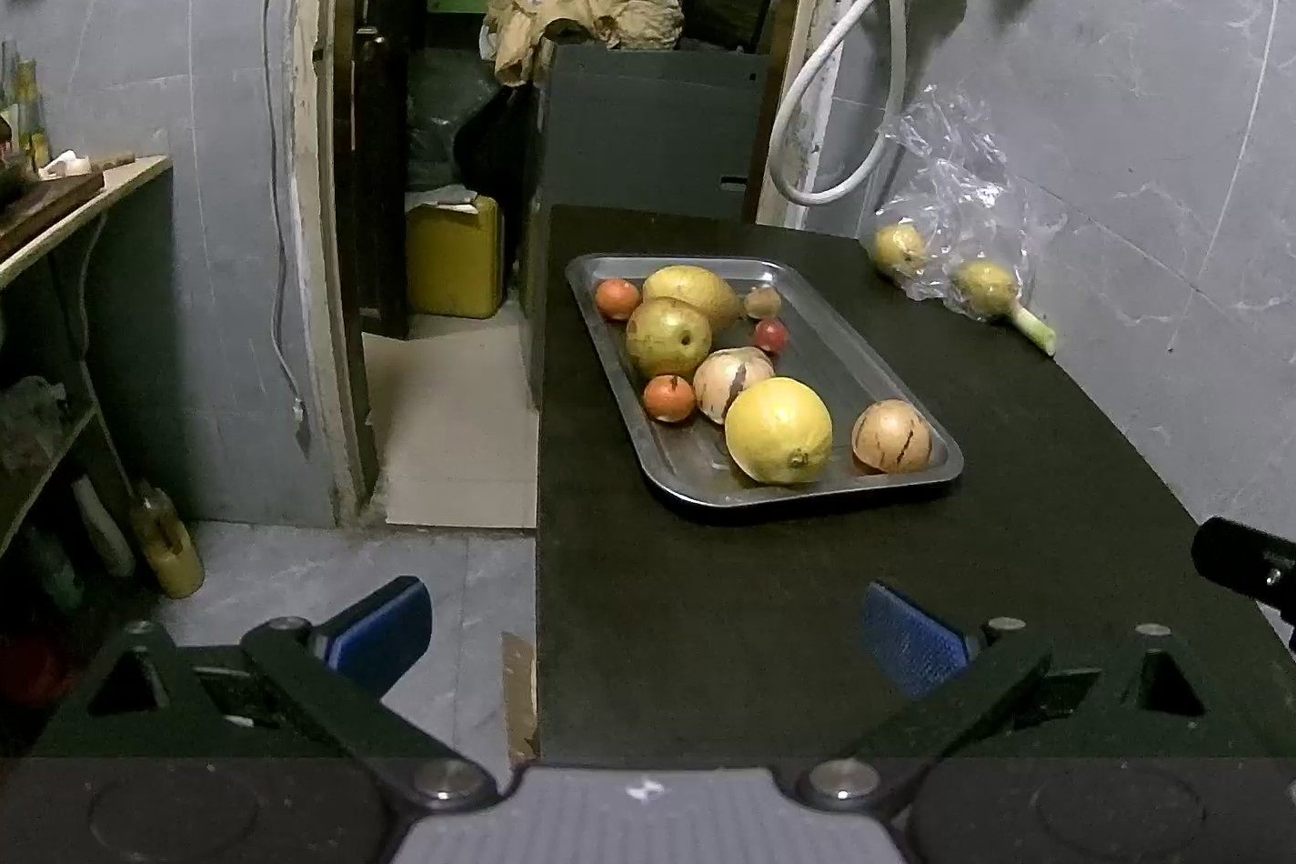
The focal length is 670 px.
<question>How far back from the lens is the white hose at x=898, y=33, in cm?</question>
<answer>About 70.2 centimeters.</answer>
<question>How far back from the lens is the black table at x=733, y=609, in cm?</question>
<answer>About 28.8 centimeters.</answer>
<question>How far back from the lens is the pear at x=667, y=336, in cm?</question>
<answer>About 38.9 centimeters.</answer>
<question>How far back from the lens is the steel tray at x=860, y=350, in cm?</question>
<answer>About 47.8 centimeters.</answer>
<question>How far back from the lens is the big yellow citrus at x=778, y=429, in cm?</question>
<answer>About 33.2 centimeters.</answer>
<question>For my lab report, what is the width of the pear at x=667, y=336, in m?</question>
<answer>About 0.052 meters.</answer>
